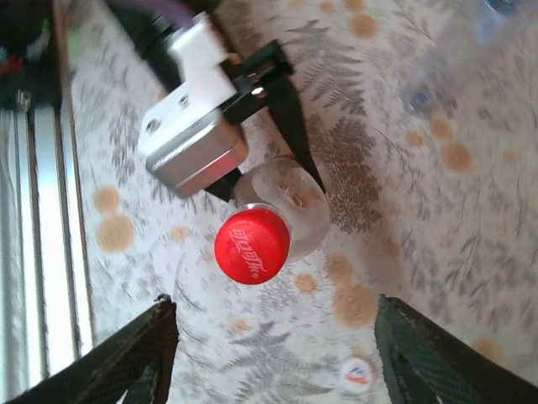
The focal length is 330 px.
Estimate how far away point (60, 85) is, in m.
0.389
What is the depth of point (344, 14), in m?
0.447
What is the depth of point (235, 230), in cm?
12.9
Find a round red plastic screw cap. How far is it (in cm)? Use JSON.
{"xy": [252, 245], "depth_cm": 12.9}
